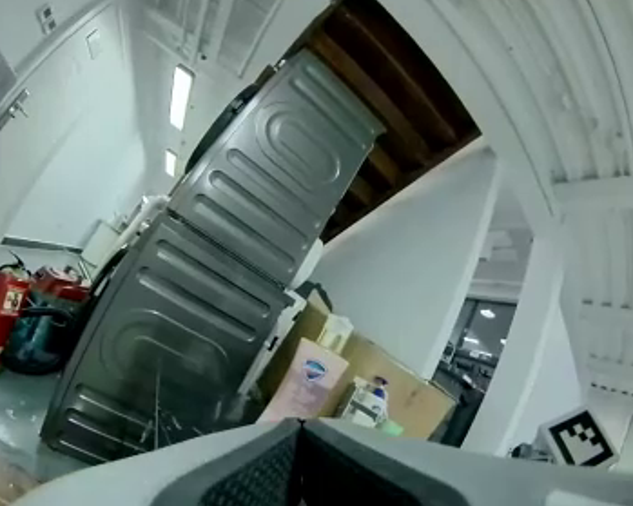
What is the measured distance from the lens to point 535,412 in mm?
2626

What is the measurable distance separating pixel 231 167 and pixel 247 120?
6.92 inches

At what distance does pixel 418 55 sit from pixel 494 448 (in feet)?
8.336

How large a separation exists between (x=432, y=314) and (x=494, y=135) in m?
1.222

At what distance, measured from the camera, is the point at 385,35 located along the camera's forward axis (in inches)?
58.10

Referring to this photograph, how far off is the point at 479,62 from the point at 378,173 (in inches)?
40.03

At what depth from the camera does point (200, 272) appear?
779 mm

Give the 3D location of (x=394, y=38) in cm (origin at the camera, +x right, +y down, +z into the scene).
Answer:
(49.9, -135.2, 150.0)

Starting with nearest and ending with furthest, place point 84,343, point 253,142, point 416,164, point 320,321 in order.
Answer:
point 84,343 → point 253,142 → point 320,321 → point 416,164

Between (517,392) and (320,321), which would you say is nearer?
(320,321)

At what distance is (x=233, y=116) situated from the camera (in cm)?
85.6

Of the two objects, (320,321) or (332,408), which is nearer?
(332,408)

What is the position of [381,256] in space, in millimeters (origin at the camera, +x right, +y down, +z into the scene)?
(487, 23, 2032)

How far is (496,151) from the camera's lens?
165.5 cm

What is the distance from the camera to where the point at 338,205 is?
7.877 ft

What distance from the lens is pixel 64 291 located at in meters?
0.930

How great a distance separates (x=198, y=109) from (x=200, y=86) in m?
0.494

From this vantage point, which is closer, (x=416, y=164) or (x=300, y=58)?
(x=300, y=58)

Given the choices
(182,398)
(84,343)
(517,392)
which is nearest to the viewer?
(84,343)

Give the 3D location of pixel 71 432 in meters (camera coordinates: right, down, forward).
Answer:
(-0.745, 0.531, 0.541)

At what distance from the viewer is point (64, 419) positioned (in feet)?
1.758

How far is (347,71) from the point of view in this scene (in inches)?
63.47

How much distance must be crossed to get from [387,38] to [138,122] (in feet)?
10.972
